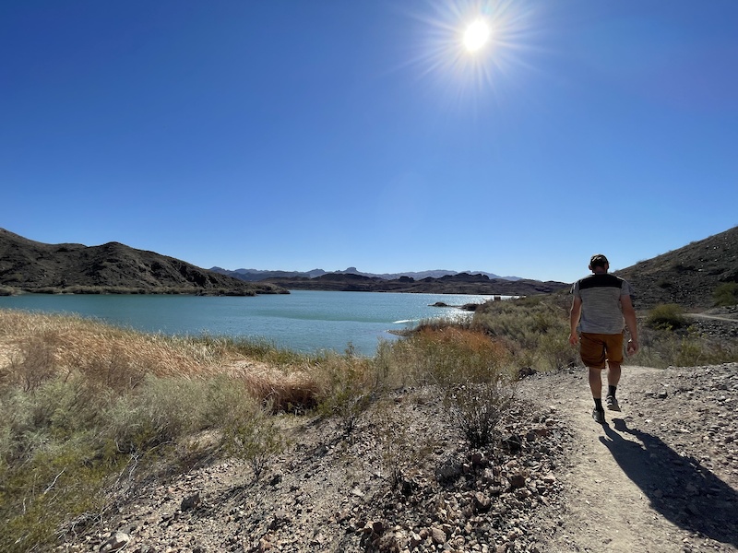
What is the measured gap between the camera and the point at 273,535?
293 centimetres

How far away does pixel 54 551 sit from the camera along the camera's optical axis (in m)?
2.84

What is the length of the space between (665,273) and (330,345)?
2220 centimetres

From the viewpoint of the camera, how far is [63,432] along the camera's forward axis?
14.1 ft

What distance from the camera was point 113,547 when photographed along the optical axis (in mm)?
3010

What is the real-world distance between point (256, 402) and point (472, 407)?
4.04 m

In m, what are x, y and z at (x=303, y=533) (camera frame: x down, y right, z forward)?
(2.09, -0.53, 2.90)

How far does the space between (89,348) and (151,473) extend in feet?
16.9

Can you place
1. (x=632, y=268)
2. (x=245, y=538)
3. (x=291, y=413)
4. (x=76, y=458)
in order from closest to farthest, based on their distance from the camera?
(x=245, y=538), (x=76, y=458), (x=291, y=413), (x=632, y=268)

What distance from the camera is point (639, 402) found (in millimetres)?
4320

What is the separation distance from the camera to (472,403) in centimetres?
376

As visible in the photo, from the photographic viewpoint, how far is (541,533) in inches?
91.6

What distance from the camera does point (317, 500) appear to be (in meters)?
3.31

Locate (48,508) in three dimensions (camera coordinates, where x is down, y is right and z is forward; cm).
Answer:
(196, -270, 300)

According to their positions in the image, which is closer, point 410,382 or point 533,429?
point 533,429

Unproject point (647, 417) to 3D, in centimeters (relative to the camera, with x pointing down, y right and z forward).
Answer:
(153, 301, 386)

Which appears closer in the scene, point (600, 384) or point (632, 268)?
point (600, 384)

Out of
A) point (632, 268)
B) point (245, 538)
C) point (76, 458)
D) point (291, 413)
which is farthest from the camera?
point (632, 268)

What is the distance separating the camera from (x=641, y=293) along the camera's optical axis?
2120 centimetres

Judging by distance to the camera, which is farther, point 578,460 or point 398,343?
point 398,343

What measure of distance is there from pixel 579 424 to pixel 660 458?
851 mm

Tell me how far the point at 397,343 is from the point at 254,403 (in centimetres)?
478

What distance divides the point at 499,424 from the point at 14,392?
250 inches
